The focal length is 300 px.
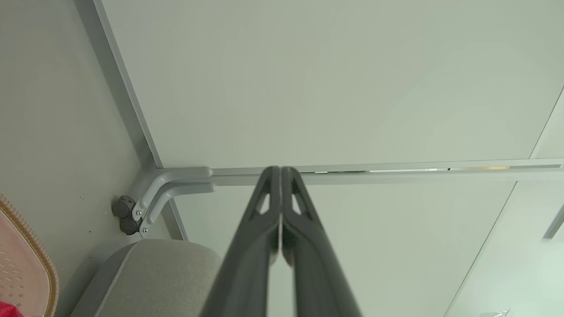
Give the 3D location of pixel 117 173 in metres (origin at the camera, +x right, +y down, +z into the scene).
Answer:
(-0.478, 0.043, 0.850)

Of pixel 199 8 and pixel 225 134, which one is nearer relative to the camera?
pixel 199 8

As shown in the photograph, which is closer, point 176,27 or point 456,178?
point 176,27

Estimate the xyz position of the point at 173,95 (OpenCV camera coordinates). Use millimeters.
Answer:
(-297, -176, 813)

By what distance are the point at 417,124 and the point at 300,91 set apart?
0.349 metres

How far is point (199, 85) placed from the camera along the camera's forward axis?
0.795 metres

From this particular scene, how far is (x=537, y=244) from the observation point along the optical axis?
1.153m

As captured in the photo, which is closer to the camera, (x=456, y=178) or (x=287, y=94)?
(x=287, y=94)

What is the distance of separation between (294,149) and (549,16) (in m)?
0.694

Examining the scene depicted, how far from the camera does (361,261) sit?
4.052 ft

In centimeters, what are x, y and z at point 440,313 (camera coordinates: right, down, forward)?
(78.3, 76.6, 146.8)

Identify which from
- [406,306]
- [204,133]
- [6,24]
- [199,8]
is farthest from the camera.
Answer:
[406,306]

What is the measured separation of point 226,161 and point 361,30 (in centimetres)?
53.9

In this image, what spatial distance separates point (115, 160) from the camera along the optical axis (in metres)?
0.846

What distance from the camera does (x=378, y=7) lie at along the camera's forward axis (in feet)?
2.210

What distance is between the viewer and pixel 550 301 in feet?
4.600

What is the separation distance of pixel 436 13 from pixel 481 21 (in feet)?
0.356

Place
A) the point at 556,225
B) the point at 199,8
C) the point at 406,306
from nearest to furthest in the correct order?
the point at 199,8 → the point at 556,225 → the point at 406,306

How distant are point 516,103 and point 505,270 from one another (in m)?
0.821

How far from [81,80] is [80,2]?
195 millimetres

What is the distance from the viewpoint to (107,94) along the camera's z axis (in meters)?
0.815

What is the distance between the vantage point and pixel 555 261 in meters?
1.217

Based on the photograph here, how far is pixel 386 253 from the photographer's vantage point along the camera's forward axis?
119.7cm
